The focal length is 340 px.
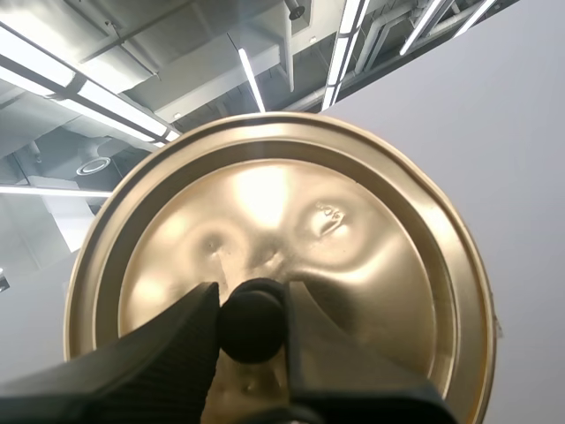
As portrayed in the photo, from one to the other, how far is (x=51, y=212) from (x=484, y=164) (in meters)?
3.344

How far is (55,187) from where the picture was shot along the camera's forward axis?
3107 millimetres

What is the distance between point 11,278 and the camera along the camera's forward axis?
2874 mm

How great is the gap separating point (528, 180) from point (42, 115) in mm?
2970

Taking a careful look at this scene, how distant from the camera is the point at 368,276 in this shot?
0.453ft

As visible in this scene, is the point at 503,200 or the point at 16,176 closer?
the point at 503,200

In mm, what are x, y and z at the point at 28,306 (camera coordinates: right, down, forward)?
(-427, 160, 558)

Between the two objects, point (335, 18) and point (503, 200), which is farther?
point (335, 18)

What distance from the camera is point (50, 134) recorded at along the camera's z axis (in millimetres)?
3052

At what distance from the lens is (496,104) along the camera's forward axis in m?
0.490

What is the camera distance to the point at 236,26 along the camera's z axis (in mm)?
2539

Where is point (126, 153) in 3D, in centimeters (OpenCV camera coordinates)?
(-172.4, -60.1, 363.2)

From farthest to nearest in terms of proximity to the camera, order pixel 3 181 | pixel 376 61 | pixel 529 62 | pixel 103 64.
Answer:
pixel 376 61, pixel 3 181, pixel 103 64, pixel 529 62

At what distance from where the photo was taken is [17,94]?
220.8 cm

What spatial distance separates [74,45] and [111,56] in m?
0.233

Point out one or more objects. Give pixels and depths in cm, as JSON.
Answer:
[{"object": "lid", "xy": [353, 239], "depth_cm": 14.3}]

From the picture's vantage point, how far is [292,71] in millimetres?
3665

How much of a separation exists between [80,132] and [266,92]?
6.445 feet
